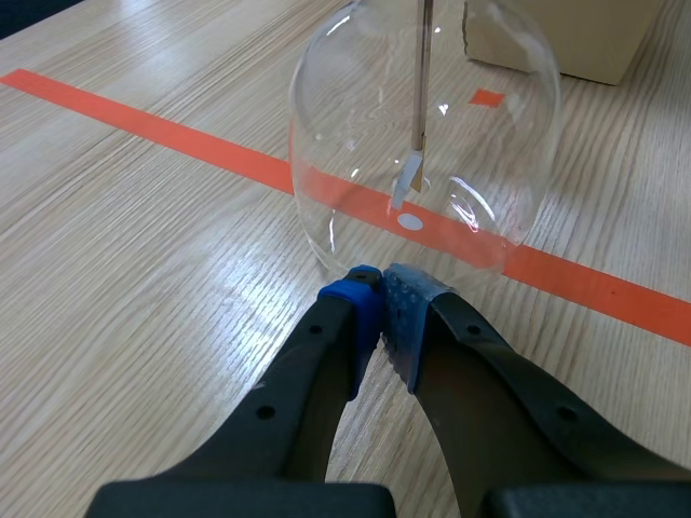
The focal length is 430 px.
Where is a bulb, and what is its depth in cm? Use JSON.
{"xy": [445, 205], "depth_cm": 19.8}
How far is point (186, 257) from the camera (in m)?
0.192
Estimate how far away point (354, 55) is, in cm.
29.0
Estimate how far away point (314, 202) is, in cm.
20.5
